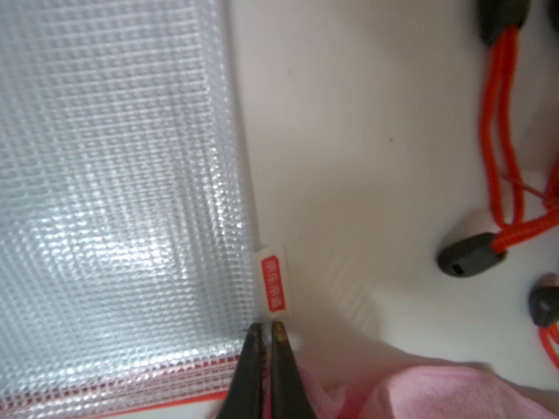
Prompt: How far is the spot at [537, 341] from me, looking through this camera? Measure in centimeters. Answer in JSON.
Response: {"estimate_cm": 12.9}

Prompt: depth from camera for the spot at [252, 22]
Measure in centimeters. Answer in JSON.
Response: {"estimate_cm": 6.4}

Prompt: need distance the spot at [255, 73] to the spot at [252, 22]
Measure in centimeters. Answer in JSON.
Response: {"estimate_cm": 1.2}

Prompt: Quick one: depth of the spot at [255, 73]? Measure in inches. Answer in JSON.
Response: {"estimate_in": 2.7}

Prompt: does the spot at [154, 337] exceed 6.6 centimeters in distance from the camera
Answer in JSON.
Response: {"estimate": true}

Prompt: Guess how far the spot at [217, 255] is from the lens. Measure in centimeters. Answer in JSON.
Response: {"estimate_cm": 8.1}

